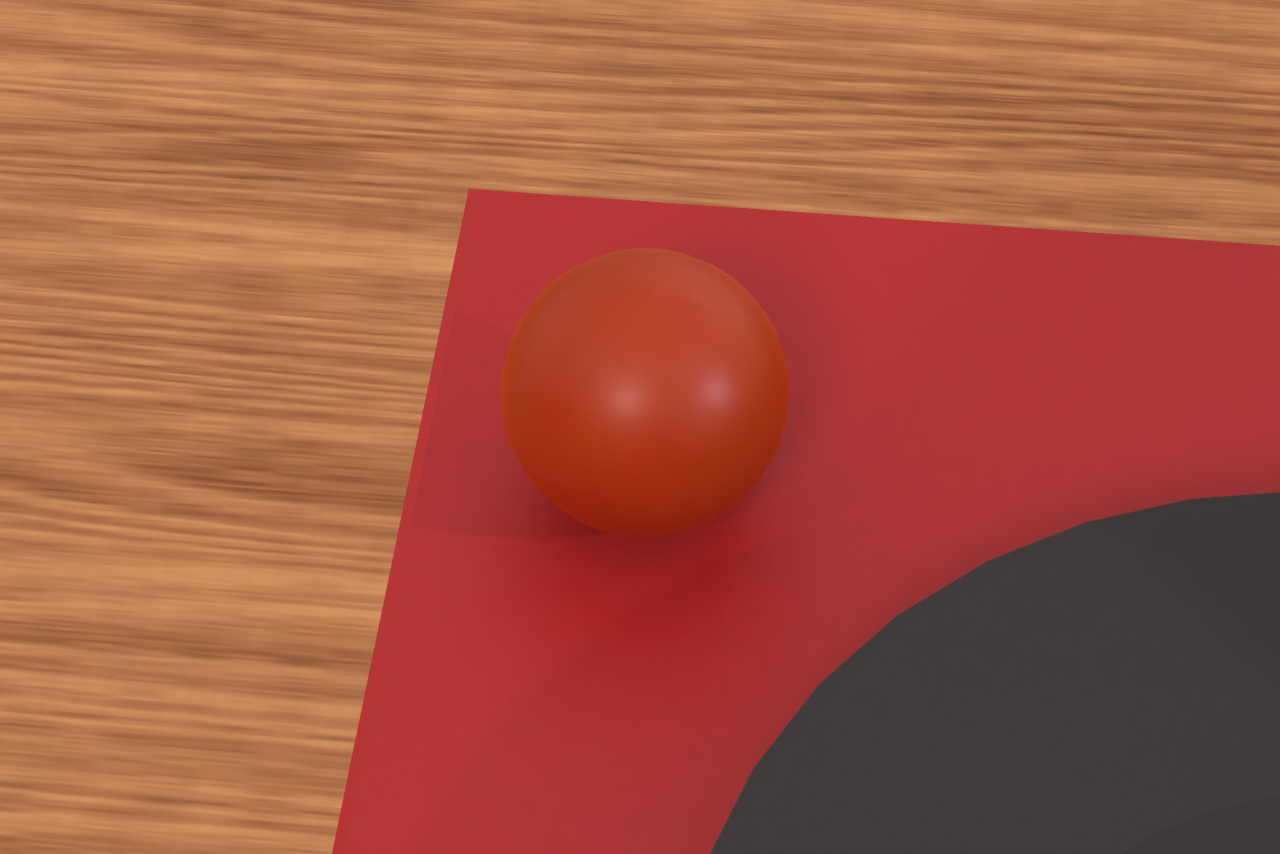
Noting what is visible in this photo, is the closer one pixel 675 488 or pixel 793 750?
pixel 793 750

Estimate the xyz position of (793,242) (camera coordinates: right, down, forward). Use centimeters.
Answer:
(2.4, -2.9, 39.1)

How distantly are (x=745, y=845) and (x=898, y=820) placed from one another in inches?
0.84

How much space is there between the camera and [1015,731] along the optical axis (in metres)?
0.318

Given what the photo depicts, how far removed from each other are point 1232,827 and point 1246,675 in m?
0.020

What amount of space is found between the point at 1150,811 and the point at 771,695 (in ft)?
0.172

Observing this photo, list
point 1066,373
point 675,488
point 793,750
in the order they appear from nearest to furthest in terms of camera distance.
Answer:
point 793,750, point 675,488, point 1066,373

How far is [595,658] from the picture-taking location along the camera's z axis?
340 millimetres

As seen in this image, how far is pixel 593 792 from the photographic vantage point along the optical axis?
32.7cm

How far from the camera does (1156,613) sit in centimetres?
32.7

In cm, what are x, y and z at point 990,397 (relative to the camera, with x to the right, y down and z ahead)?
(5.2, -0.4, 37.0)

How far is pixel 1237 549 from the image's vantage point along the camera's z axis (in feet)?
1.083

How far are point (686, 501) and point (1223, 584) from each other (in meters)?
0.072

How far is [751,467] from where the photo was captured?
1.100ft

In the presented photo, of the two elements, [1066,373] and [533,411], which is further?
[1066,373]

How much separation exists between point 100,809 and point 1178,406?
900 mm

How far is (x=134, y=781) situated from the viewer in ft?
3.914

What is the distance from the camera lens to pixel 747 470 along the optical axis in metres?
0.335

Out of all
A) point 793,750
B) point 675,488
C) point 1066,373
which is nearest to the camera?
point 793,750

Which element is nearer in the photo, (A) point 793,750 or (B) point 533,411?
(A) point 793,750

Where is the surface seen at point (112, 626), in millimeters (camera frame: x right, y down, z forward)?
(-265, 100, 1251)

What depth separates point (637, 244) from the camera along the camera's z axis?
0.391m

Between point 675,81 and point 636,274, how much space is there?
119.2 centimetres
